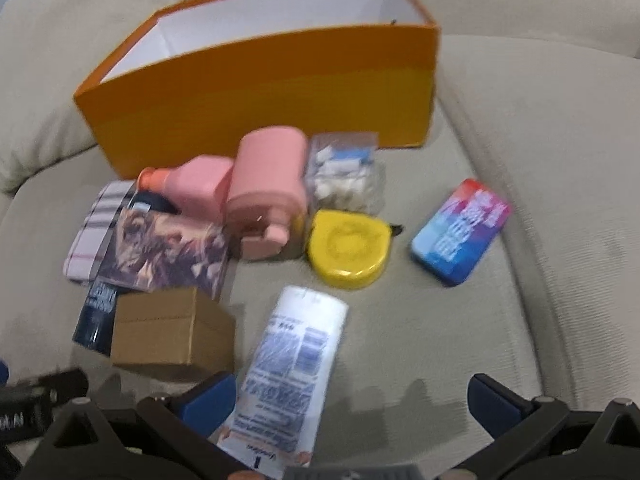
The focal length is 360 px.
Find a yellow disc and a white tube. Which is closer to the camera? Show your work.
Yellow disc: pixel (347, 245), depth ≈ 22.8 cm
White tube: pixel (272, 427), depth ≈ 18.6 cm
Depths: 18.6 < 22.8
Closer: white tube
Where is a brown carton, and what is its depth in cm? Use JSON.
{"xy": [170, 334], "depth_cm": 16.6}
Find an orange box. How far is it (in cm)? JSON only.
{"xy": [317, 54], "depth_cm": 20.6}
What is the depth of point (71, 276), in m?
0.236
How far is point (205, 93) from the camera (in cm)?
22.0
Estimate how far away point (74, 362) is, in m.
0.223
